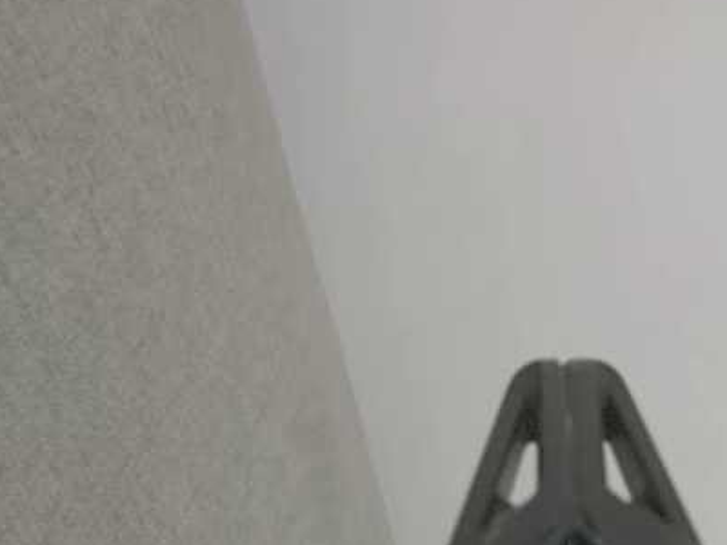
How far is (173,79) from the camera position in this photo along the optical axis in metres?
0.322

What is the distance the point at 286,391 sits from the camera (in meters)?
0.395

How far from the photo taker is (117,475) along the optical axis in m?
0.272

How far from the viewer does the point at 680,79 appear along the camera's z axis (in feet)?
1.700

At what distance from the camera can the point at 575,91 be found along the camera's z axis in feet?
1.779

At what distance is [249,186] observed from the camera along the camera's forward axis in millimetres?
377

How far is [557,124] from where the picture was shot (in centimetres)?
55.6

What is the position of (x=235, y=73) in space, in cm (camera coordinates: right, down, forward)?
(-5.0, -8.1, 38.1)

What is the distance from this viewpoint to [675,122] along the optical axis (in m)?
0.533

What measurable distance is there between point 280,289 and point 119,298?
0.426 ft

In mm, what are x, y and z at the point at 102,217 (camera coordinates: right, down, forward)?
(-71, -16, 274)

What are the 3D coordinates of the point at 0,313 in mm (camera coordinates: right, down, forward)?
(-83, 9, 235)

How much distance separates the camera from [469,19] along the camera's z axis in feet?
1.769

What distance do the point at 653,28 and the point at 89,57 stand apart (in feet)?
1.139

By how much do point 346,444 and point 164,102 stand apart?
0.232 m
